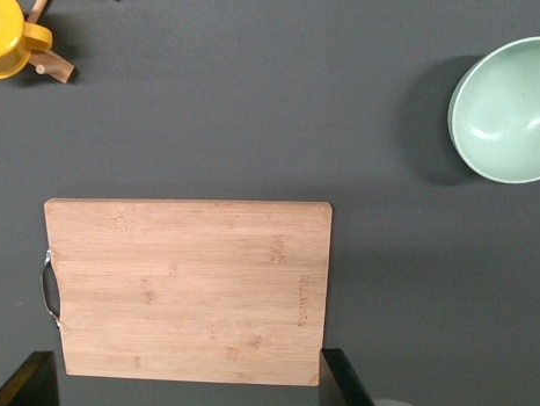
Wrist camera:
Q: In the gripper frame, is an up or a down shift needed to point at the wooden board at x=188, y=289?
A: It's down in the gripper's frame.
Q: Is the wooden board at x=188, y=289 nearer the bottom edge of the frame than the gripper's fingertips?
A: No.
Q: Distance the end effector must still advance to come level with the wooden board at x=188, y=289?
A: 36.9 centimeters ahead.
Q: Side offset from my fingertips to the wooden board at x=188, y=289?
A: Best guess: 2.6 centimeters to the left.
